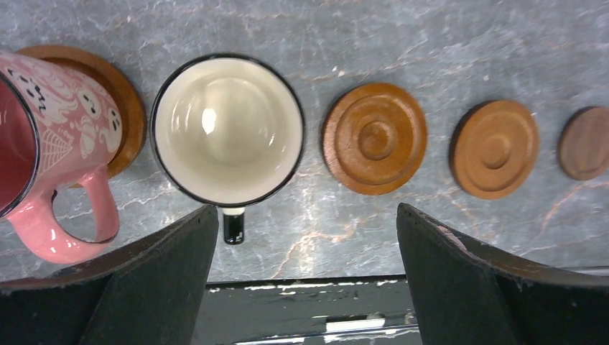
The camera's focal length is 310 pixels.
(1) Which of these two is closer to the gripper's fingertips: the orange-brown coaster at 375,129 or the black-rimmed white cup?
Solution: the black-rimmed white cup
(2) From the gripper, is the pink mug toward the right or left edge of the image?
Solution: left
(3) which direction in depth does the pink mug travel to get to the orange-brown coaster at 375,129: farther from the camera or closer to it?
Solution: farther
